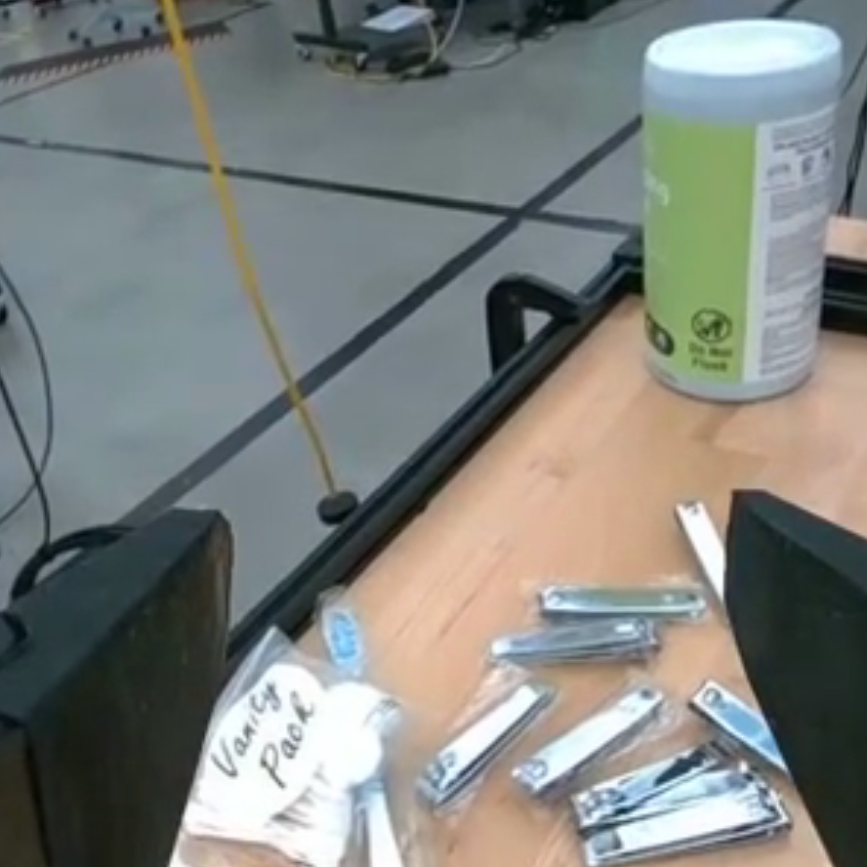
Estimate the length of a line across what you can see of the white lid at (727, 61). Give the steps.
True size ≈ 10.0 cm
Endpoints: (645, 61), (839, 61)
Size in pixels = 839 - 645 = 194 px
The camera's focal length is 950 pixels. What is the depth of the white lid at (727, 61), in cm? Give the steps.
Depth = focal length × true size / size in pixels = 950 × 10.0 / 194 = 49.0 cm
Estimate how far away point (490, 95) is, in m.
3.981
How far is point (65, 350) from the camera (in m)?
2.630
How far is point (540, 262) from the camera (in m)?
2.647
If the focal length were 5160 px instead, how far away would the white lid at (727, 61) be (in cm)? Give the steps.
Depth = focal length × true size / size in pixels = 5160 × 10.0 / 194 = 266.0 cm
